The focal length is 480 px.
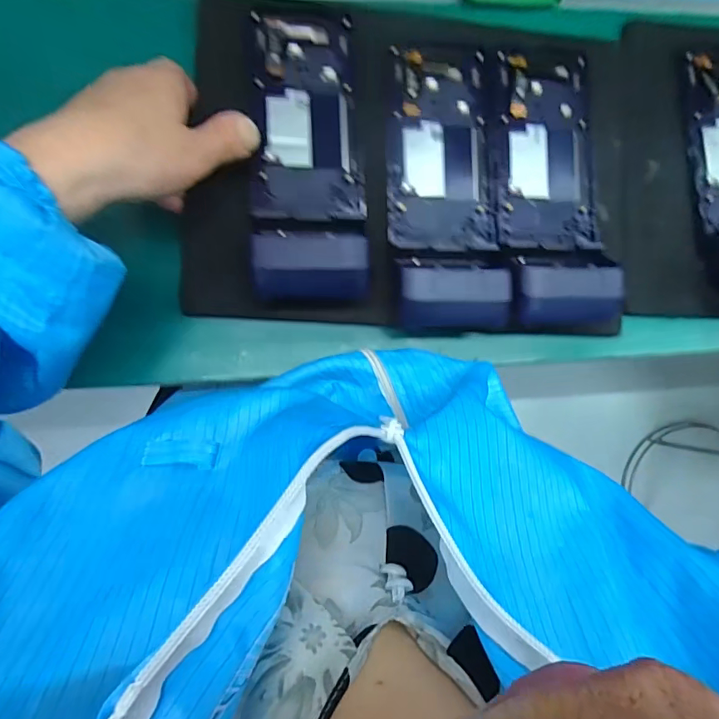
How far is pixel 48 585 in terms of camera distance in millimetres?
192

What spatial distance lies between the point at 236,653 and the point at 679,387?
4.558 ft

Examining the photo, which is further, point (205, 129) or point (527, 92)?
point (527, 92)

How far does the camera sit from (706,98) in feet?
1.298

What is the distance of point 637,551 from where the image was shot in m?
0.239

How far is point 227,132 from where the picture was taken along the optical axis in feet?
1.044

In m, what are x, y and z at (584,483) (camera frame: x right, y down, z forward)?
(0.138, 0.076, 0.284)

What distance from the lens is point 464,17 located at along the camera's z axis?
0.393 metres

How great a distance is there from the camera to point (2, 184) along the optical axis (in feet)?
0.760

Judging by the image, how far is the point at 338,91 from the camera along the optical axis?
376mm

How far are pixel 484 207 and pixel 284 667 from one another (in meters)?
0.331

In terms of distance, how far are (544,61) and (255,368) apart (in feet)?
1.089

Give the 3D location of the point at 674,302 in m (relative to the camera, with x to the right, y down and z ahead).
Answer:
(0.265, -0.047, 0.394)

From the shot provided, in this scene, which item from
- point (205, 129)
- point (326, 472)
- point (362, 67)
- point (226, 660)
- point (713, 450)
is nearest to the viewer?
point (226, 660)

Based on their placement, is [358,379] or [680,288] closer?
[358,379]

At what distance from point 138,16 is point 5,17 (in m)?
0.095

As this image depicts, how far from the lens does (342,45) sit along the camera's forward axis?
37.8cm

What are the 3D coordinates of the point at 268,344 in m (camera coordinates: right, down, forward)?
(-0.070, -0.011, 0.382)

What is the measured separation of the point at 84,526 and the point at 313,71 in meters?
0.340

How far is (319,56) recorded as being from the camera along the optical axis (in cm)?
37.5

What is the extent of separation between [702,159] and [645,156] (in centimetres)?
5.0

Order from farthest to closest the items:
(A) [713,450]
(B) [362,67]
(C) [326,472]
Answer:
(A) [713,450] > (B) [362,67] > (C) [326,472]
